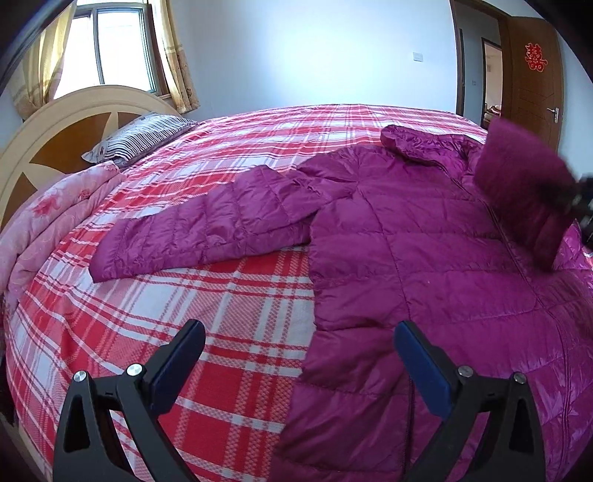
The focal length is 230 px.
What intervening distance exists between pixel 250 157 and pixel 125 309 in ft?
1.227

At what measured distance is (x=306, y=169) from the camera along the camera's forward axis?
1.011 feet

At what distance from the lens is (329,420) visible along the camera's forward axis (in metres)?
0.097

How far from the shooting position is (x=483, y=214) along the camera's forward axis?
0.648ft

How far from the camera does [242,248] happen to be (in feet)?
0.727

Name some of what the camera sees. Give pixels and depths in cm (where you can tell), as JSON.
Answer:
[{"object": "large magenta puffer jacket", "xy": [426, 252], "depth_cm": 17.3}, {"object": "striped pillow", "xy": [141, 137], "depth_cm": 75.5}, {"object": "curved wooden headboard", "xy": [67, 126]}, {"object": "brown door", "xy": [534, 74]}, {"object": "folded pink quilt", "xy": [48, 223]}, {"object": "bed", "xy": [185, 297], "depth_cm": 19.3}]

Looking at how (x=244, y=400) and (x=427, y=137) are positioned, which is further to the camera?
(x=427, y=137)

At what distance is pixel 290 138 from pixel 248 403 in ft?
1.844

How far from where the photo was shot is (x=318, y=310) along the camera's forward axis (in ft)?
0.513

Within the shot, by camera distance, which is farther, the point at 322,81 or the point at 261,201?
the point at 322,81

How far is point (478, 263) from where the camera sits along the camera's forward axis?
0.155 metres

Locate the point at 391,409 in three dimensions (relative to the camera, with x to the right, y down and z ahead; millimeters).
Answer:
(52, 86, 97)

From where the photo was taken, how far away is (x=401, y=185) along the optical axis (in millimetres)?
255

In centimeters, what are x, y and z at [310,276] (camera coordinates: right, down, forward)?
(1.0, 1.7, 18.5)

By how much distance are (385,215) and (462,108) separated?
244.6cm

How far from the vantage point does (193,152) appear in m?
0.580

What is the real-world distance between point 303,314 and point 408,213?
146 millimetres

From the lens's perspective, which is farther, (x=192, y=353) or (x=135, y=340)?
(x=135, y=340)
